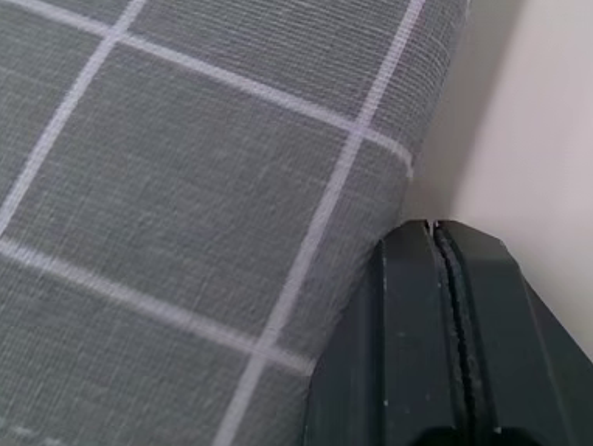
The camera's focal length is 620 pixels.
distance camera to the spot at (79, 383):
7.8 cm
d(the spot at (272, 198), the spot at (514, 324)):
3.7 cm
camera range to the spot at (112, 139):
9.0 cm
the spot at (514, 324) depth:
6.4 cm
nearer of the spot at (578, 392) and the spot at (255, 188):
the spot at (578, 392)
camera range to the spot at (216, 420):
7.5 cm
